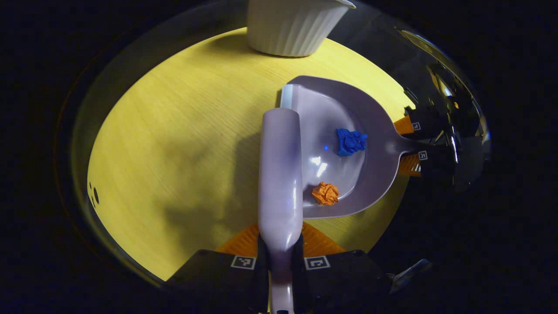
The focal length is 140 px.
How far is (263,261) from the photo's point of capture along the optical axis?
0.237 ft

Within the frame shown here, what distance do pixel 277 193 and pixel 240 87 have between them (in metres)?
0.20

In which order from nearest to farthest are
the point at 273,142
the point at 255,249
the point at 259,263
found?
the point at 259,263 → the point at 255,249 → the point at 273,142

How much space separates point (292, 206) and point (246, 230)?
2.11 inches

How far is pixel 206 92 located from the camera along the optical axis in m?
0.19

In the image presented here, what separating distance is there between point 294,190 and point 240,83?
0.22 metres

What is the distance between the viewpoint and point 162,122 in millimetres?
175

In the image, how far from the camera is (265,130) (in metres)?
0.13

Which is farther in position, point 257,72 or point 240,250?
point 257,72

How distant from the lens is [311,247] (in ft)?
0.29

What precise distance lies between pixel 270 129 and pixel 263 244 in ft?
0.39

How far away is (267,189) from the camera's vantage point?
0.367ft

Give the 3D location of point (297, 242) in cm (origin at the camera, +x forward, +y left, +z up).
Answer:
(9.7, -1.6, -7.8)

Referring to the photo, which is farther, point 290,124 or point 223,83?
point 223,83

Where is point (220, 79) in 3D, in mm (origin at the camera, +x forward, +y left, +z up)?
(198, 106, 169)

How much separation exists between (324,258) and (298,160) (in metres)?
0.09

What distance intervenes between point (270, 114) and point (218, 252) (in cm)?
14.5

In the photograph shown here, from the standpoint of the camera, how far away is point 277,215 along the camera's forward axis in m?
0.10

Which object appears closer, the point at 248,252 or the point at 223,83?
the point at 248,252

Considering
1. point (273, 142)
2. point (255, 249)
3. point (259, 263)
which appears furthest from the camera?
point (273, 142)

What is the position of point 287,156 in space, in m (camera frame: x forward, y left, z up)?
(0.120, -0.007, 0.004)

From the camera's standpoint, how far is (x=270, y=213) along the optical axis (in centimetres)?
10.5

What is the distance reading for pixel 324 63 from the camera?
0.24 metres
